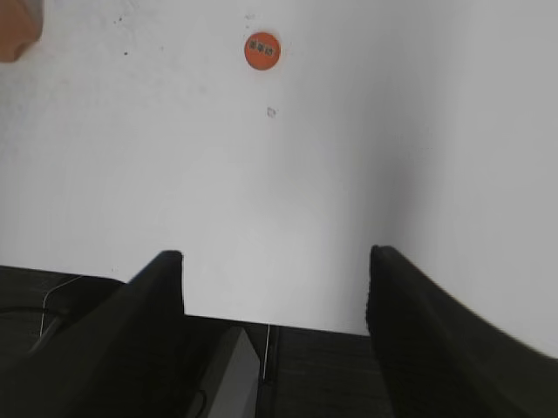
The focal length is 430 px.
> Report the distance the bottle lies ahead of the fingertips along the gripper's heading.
Approximately 0.277 m.
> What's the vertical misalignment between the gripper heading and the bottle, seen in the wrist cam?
0.061 m up.
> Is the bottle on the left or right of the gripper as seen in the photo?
Left.
